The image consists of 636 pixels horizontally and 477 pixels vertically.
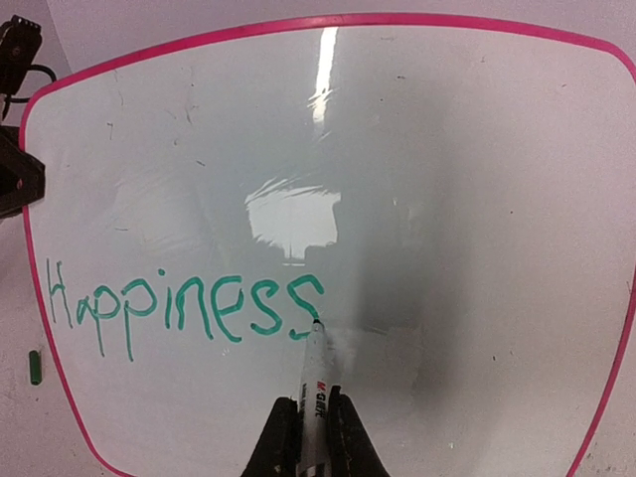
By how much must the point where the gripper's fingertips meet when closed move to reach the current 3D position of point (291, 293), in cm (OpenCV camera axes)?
(-1.0, -2.8, 5.4)

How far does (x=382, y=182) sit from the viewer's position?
0.439 ft

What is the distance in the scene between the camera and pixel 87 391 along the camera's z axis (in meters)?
0.18

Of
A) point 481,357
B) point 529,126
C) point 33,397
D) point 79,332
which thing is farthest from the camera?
point 33,397

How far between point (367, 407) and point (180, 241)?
12.0cm

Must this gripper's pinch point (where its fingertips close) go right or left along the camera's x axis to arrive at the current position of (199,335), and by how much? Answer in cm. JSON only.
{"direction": "left", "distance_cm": 5.7}

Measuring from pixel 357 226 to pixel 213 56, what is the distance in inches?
3.87

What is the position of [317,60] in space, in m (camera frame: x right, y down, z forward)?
(0.003, -0.074, 0.128)

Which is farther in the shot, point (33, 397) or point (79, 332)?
point (33, 397)

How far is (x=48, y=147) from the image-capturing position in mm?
155

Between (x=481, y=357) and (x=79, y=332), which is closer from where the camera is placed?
(x=481, y=357)

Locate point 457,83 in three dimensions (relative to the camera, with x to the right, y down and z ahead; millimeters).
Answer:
(60, -64, 121)

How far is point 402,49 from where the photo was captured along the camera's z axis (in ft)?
0.40

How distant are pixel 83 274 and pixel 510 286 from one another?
0.22 metres

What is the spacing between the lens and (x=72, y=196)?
15.7 cm

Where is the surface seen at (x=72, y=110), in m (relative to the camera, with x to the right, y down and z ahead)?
(-0.131, -0.071, 0.148)

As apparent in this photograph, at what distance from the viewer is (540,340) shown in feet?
0.44

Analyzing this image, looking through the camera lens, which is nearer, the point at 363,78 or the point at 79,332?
the point at 363,78

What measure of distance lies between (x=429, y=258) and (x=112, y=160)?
15.7 cm

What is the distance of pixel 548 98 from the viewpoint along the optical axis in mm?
115

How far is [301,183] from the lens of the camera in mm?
139

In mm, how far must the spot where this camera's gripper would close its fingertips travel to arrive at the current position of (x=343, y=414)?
18

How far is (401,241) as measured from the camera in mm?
137

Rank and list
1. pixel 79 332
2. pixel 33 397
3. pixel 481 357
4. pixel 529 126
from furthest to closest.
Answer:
pixel 33 397
pixel 79 332
pixel 481 357
pixel 529 126

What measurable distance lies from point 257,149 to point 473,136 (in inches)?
3.52

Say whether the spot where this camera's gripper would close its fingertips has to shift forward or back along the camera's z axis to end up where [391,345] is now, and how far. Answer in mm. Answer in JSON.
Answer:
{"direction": "forward", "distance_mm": 51}
